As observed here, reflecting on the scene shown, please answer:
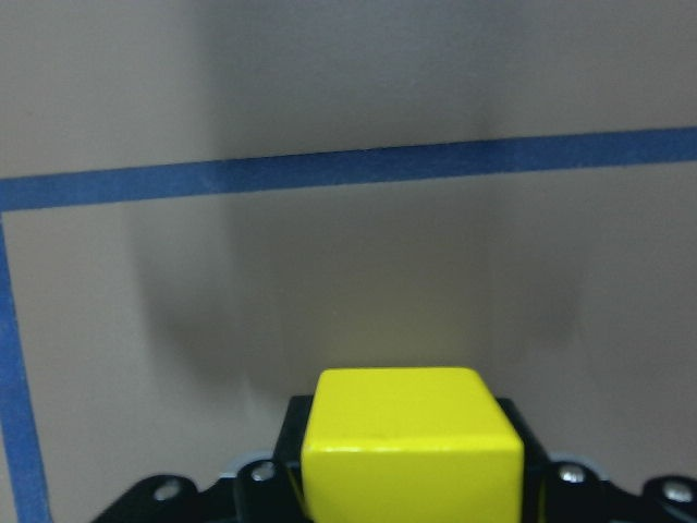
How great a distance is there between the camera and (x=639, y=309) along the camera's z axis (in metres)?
0.159

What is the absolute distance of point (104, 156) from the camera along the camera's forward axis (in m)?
0.151

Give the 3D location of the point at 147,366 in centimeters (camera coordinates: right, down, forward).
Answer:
(-6.5, 3.3, 16.0)

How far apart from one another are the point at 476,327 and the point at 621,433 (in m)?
0.060

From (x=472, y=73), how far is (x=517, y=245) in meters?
0.053

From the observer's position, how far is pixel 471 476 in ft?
0.377

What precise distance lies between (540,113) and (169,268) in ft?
0.400

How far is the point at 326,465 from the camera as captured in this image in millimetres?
114

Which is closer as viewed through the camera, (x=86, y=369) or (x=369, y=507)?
(x=369, y=507)

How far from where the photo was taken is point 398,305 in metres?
0.158

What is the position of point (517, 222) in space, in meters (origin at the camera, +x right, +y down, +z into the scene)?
(0.051, -0.012, 0.155)

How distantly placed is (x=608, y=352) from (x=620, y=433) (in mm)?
28

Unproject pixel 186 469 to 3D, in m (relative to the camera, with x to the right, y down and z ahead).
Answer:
(-0.054, 0.067, 0.165)

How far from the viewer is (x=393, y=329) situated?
0.522 ft

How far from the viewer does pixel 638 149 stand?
15.3 cm

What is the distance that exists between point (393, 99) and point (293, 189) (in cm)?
4.0

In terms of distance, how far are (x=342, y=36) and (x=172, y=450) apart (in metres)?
0.140

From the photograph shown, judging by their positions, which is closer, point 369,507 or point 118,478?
point 369,507

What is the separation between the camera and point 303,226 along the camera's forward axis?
15.5 centimetres

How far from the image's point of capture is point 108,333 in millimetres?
158

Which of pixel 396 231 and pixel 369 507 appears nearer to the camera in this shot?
pixel 369 507
